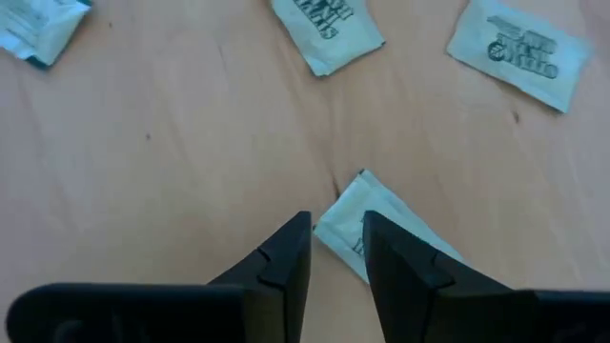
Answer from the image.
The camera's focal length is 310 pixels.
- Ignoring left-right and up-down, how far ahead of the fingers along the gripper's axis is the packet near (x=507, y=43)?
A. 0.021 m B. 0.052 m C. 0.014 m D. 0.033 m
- B. 0.052 m
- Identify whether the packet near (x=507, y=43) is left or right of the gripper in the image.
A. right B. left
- A. right
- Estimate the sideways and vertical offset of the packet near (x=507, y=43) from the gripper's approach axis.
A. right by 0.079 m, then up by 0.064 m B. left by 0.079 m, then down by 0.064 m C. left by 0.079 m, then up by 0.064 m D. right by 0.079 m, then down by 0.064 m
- A. right by 0.079 m, then up by 0.064 m
